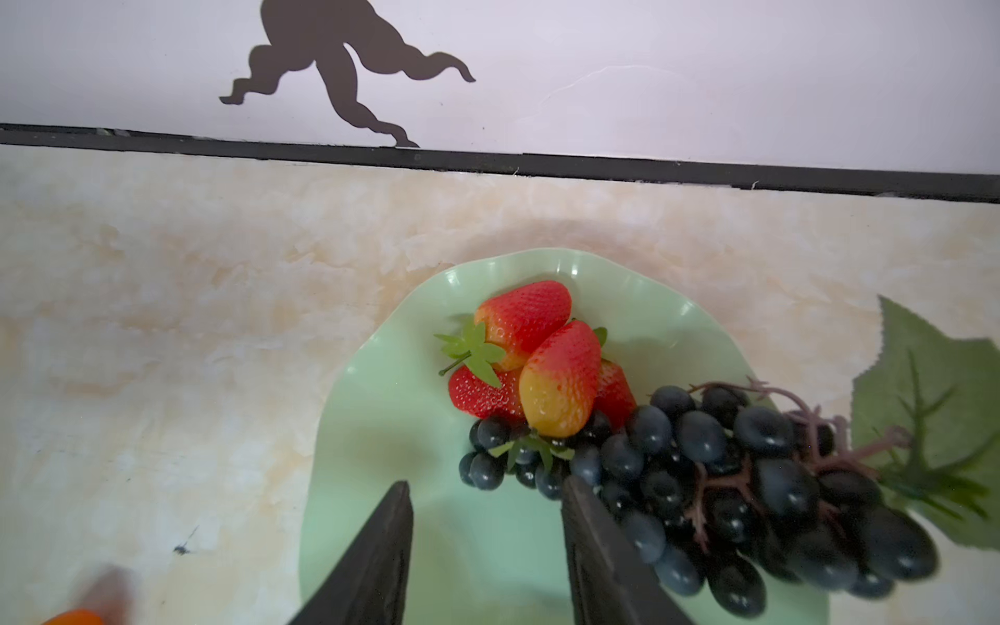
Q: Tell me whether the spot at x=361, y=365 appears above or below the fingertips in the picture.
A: above
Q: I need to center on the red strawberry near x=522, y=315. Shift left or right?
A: right
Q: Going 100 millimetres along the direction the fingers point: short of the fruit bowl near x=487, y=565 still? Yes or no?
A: no
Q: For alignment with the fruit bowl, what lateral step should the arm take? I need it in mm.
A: 3 millimetres to the right
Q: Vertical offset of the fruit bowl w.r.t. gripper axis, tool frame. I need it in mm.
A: 129 millimetres down
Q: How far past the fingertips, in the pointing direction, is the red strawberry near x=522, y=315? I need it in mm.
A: 96 millimetres
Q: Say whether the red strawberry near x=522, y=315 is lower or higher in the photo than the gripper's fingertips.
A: higher
